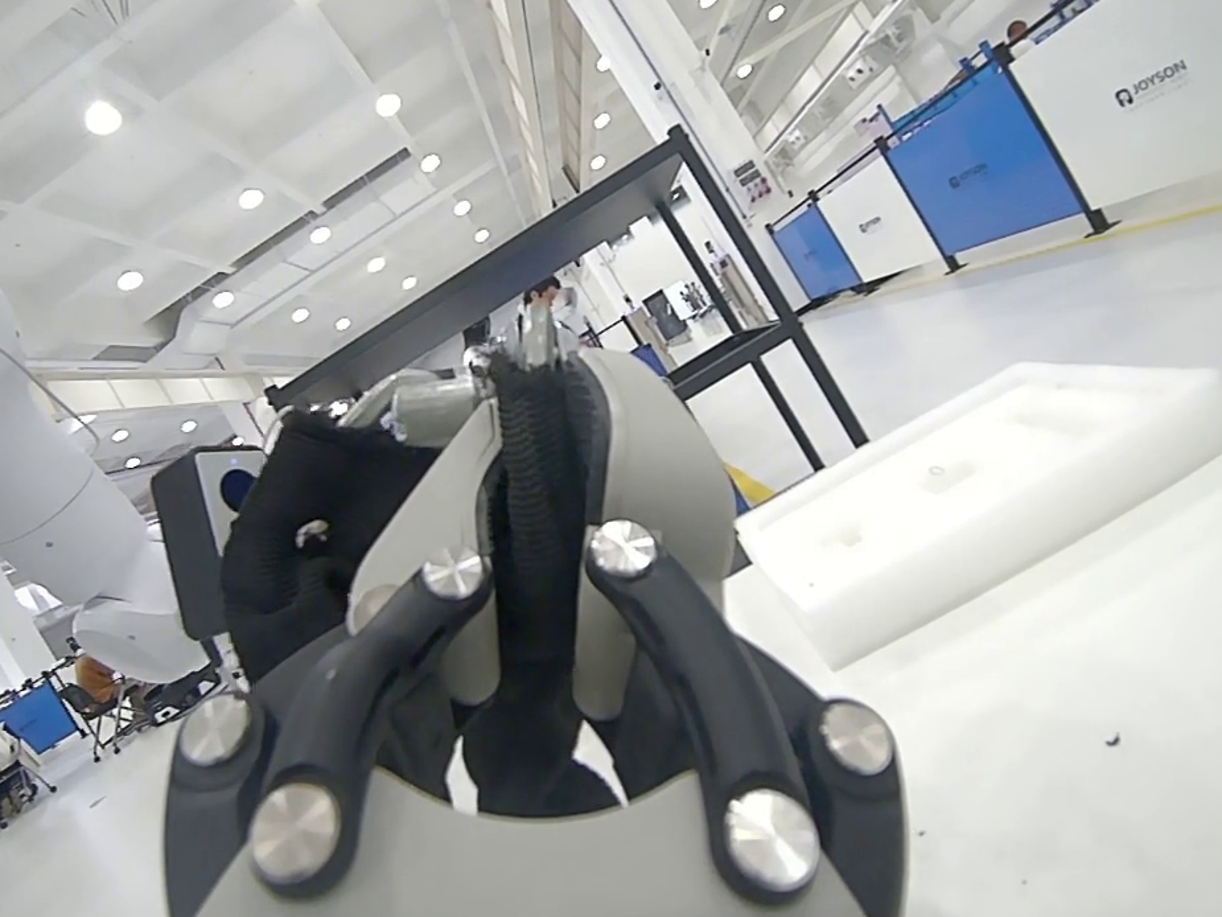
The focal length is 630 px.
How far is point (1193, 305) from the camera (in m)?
1.84
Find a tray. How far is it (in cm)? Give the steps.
Pixel: (1003, 485)
Edges: (779, 599), (1201, 368)
Span in pixels = sqrt((1201 - 779)^2 + (599 - 368)^2) = 481 px
True span: about 30.5 cm
Depth = focal length * true span / span in pixels = 630 * 30.5 / 481 = 39.9 cm
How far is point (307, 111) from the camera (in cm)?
518.6
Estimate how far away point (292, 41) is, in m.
4.49
